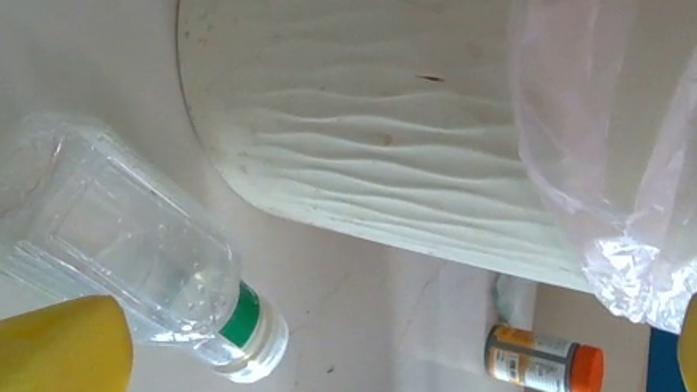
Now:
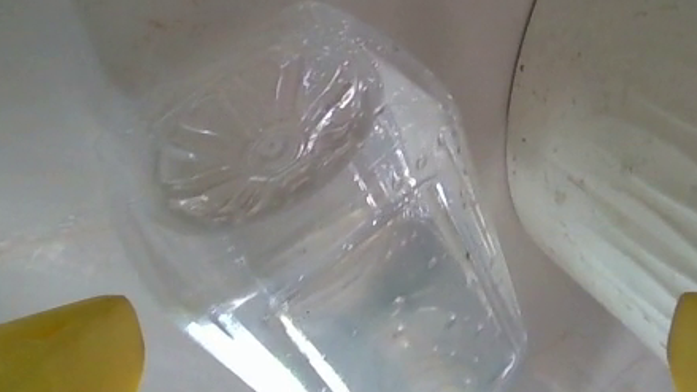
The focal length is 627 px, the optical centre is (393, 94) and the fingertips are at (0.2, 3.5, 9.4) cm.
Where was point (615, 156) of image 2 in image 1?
[245, 128]
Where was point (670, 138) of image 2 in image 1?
[260, 104]
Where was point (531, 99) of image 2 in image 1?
[202, 122]
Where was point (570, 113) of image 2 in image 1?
[219, 117]
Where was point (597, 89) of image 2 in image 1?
[222, 99]
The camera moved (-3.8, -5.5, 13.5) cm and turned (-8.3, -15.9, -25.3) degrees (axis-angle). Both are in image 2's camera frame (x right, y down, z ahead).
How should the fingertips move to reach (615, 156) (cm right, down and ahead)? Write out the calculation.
Same point in image 1: (245, 128)
Lens distortion: small
Without the rotation = (245, 128) rotated by (8.3, 15.9, 25.3) degrees = (435, 12)
Disparity in x = 435 - 615 = -180 px
Pixels from centre = 435 - 393 = 42 px
Depth = (focal length * move right - pixels from centre * move ahead) / disparity = (627 * (-3.8) - 42 * 13.5) / (-180) = (-2382.6 - 567) / (-180) = -2949.6 / (-180) = 16.4 cm
Right of the camera = (x - centre x) * depth / focal length = (615 - 393) * 16.4 / 627 = 5.8 cm
Down from the camera = (y - centre y) * depth / focal length = (156 - 94) * 16.4 / 627 = 1.6 cm
Offset = (right, down, depth) - fingertips = (5.8, 1.6, 16.4) - (0.2, 3.5, 9.4) = (5.6, -1.9, 7.0) cm
Would closing now pinch that exact spot? no
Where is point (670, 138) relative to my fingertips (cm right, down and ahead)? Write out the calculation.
Same point in image 1: (260, 104)
Lens distortion: small
Without the rotation = (260, 104) rotated by (8.3, 15.9, 25.3) degrees = (459, -4)
Disparity in x = 459 - 670 = -211 px
Pixels from centre = 459 - 393 = 66 px
Depth = (focal length * move right - pixels from centre * move ahead) / disparity = (627 * (-3.8) - 66 * 13.5) / (-211) = (-2382.6 - 891) / (-211) = -3273.6 / (-211) = 15.5 cm
Right of the camera = (x - centre x) * depth / focal length = (670 - 393) * 15.5 / 627 = 6.8 cm
Down from the camera = (y - centre y) * depth / focal length = (138 - 94) * 15.5 / 627 = 1.1 cm
Offset = (right, down, depth) - fingertips = (6.8, 1.1, 15.5) - (0.2, 3.5, 9.4) = (6.6, -2.4, 6.1) cm
Would closing now pinch that exact spot? no
